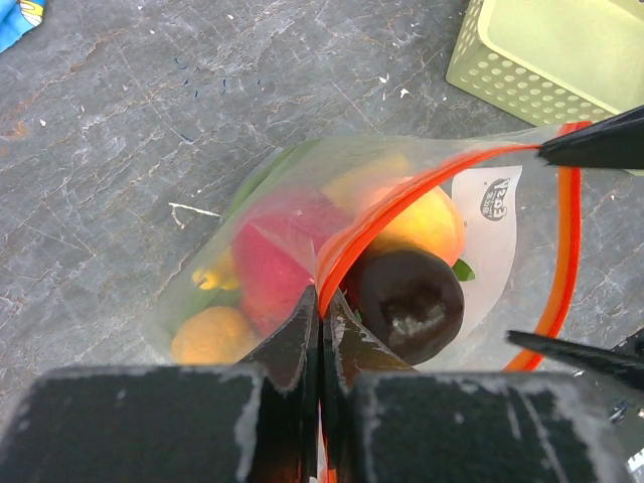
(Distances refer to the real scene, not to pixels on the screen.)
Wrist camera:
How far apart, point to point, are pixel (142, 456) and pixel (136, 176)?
354 millimetres
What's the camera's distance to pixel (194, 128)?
353 millimetres
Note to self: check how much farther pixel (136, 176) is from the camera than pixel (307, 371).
267 millimetres
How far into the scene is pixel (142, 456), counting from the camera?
29 millimetres
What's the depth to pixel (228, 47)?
365 millimetres
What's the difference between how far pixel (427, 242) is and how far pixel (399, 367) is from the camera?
150 millimetres
